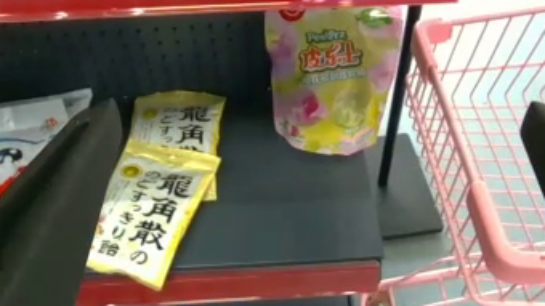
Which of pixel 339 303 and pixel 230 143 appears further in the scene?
pixel 339 303

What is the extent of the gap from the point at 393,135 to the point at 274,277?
23.13 inches

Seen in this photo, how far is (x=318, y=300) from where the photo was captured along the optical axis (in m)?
1.01

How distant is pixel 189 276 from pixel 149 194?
0.12 meters

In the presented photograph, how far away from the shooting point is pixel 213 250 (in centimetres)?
64.0

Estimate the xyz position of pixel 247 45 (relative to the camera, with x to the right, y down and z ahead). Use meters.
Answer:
(-0.035, -0.151, 0.740)

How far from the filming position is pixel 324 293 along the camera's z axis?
25.30 inches

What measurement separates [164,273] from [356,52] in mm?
350

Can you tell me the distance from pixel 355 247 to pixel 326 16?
282mm

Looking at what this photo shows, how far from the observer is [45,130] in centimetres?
71.0

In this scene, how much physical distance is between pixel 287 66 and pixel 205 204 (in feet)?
0.68

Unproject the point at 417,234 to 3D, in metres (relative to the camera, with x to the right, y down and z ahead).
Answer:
(0.339, 0.191, 1.241)

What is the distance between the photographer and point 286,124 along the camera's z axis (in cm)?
72.3

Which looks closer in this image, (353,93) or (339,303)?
(353,93)

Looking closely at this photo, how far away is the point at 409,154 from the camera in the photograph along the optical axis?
4.439ft

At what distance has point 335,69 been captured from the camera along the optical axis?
2.178ft

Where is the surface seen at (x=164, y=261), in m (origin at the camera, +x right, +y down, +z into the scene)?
(-0.123, 0.124, 0.610)

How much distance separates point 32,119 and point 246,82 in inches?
11.74

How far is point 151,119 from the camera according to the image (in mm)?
754

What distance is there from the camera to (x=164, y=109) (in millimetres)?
765
